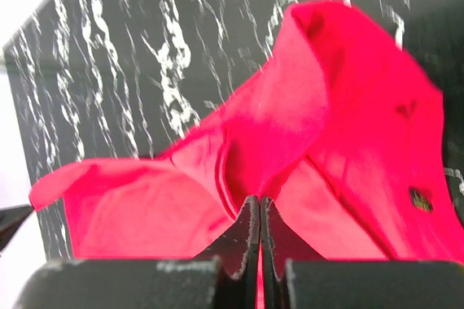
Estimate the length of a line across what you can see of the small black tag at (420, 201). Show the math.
Actual size ≈ 2.0 cm
Edges: (409, 191), (430, 211)
Size in the image = √((430 - 409)² + (211 - 191)²) = 29 px
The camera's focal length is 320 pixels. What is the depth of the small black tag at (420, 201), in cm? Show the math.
Depth = focal length × actual size / size in the image = 320 × 2.0 / 29 = 22.1 cm
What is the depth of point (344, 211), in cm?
26.7
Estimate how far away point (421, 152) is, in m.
0.233
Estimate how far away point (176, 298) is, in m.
0.032
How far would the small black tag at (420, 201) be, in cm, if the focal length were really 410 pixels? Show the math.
Depth = focal length × actual size / size in the image = 410 × 2.0 / 29 = 28.3 cm
